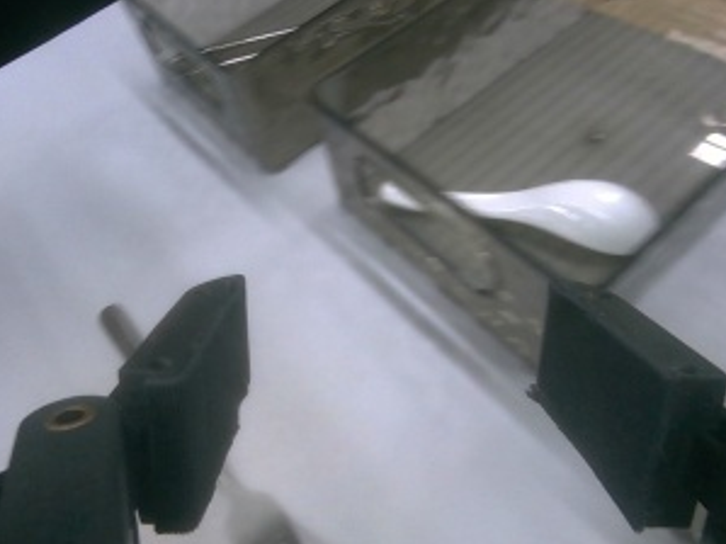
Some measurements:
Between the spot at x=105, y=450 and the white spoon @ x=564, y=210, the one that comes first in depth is the spot at x=105, y=450.
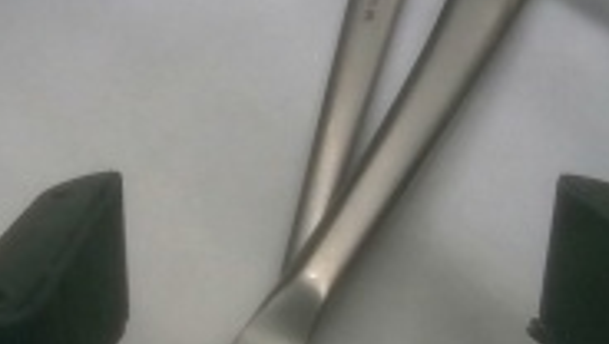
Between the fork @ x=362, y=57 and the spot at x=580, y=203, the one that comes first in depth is the spot at x=580, y=203.
